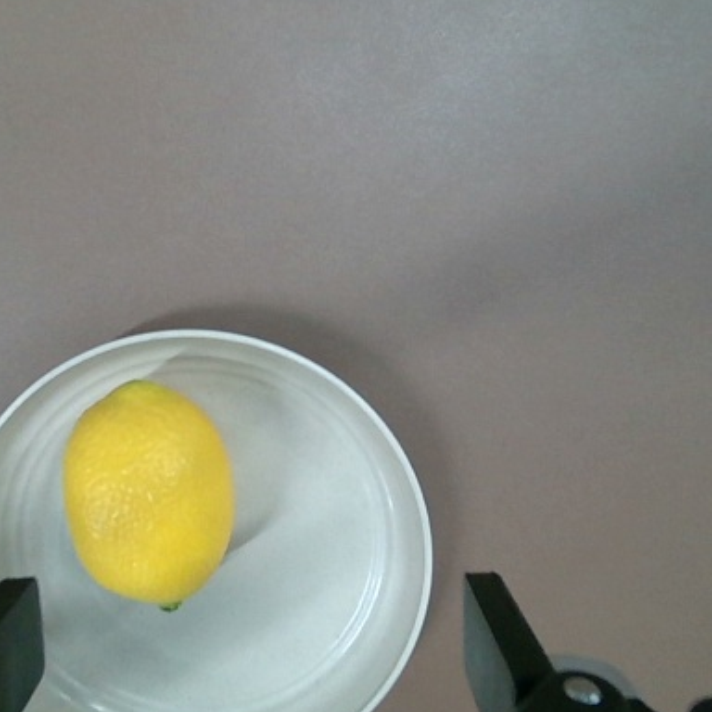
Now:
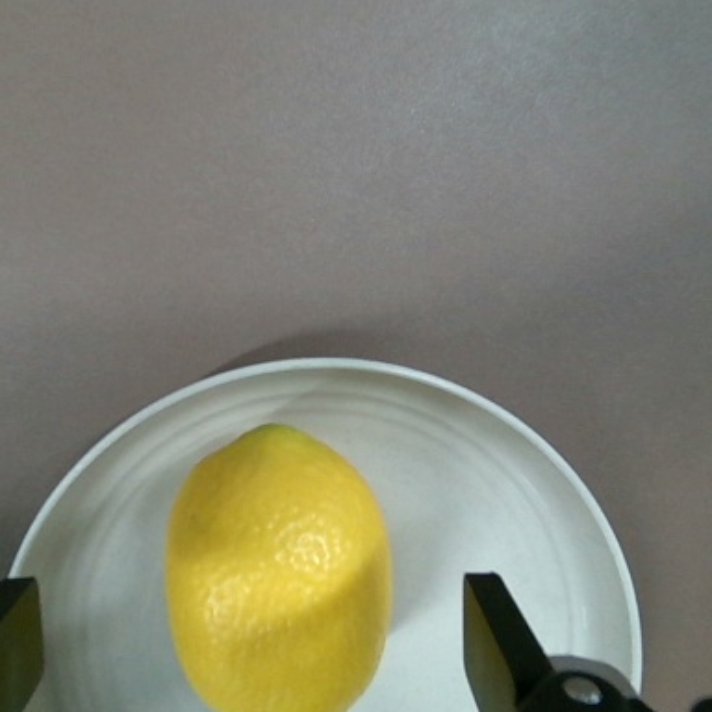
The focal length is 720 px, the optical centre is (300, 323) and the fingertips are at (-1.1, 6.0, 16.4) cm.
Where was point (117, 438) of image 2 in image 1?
[26, 399]
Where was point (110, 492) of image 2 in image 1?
[28, 440]
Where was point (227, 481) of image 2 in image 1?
[96, 421]
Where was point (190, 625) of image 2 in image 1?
[78, 527]
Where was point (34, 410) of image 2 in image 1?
out of view
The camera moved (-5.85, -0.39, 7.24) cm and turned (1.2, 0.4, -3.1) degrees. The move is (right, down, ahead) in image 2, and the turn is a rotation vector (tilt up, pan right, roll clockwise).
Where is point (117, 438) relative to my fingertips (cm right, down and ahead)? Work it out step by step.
Same point in image 1: (26, 399)
Lens distortion: small
Corrected for the turn = (26, 399) rotated by (-1.2, -0.4, 3.1) degrees = (15, 399)
Disparity in x = 15 - 117 = -102 px
Pixels from centre = 15 - 300 = -285 px
Depth = (focal length * move right - pixels from centre * move ahead) / disparity = (720 * (-5.85) - (-285) * 7.24) / (-102) = (-4212 - (-2063.4)) / (-102) = -2148.6 / (-102) = 21.1 cm
Right of the camera = (x - centre x) * depth / focal length = (117 - 300) * 21.1 / 720 = -5.4 cm
Down from the camera = (y - centre y) * depth / focal length = (438 - 323) * 21.1 / 720 = 3.4 cm
From the fingertips = (right, down, depth) - fingertips = (-5.4, 3.4, 21.1) - (-1.1, 6.0, 16.4) = (-4.3, -2.6, 4.7) cm
Between the fingers? no
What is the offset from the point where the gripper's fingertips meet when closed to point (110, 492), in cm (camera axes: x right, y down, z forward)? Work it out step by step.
Same point in image 1: (28, 440)
Lens distortion: small
Corrected for the turn = (28, 440) rotated by (-1.2, -0.4, 3.1) degrees = (15, 441)
Disparity in x = 15 - 110 = -95 px
Pixels from centre = 15 - 300 = -285 px
Depth = (focal length * move right - pixels from centre * move ahead) / disparity = (720 * (-5.85) - (-285) * 7.24) / (-95) = (-4212 - (-2063.4)) / (-95) = -2148.6 / (-95) = 22.6 cm
Right of the camera = (x - centre x) * depth / focal length = (110 - 300) * 22.6 / 720 = -6.0 cm
Down from the camera = (y - centre y) * depth / focal length = (492 - 323) * 22.6 / 720 = 5.3 cm
From the fingertips = (right, down, depth) - fingertips = (-6.0, 5.3, 22.6) - (-1.1, 6.0, 16.4) = (-4.9, -0.7, 6.2) cm
Between the fingers? no
